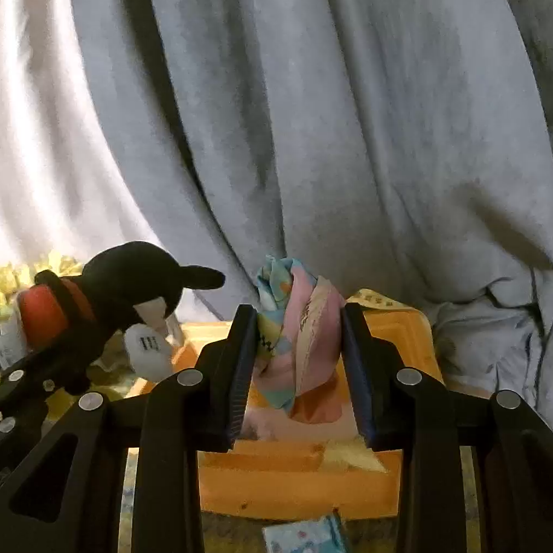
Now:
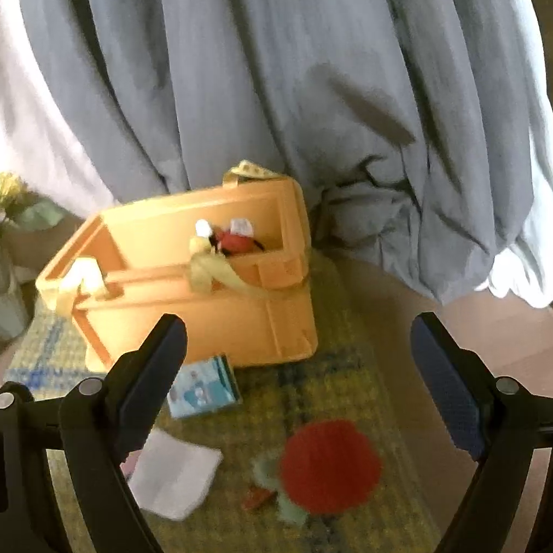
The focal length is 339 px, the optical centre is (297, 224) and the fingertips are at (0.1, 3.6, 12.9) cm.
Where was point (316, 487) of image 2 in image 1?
out of view
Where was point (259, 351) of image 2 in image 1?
[374, 504]
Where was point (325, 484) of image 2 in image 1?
out of view
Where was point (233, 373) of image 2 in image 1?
[345, 528]
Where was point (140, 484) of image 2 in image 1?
out of view
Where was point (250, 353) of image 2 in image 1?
[364, 505]
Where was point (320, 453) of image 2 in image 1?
out of view
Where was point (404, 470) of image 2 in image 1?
out of view
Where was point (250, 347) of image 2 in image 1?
[364, 499]
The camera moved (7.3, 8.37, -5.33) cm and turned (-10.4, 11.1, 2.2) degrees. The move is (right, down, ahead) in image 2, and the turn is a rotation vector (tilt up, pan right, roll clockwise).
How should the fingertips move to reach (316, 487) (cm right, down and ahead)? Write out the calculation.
Match in image 1: out of view, so can't triangulate
Depth by eye ≈ 17.7 cm
Right of the camera ≈ 1.3 cm
Down from the camera ≈ 17.7 cm
From the fingertips = (right, down, depth) - fingertips = (1.3, 17.7, 17.7) - (0.1, 3.6, 12.9) = (1.2, 14.1, 4.8) cm
Between the fingers? no
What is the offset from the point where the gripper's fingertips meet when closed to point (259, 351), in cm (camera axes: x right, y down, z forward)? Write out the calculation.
Match in image 1: (374, 504)
Lens distortion: too large to triangulate
Depth by eye ≈ 34.6 cm
Right of the camera ≈ -4.1 cm
Down from the camera ≈ 13.8 cm
From the fingertips = (right, down, depth) - fingertips = (-4.1, 13.8, 34.6) - (0.1, 3.6, 12.9) = (-4.2, 10.2, 21.7) cm
Between the fingers? no
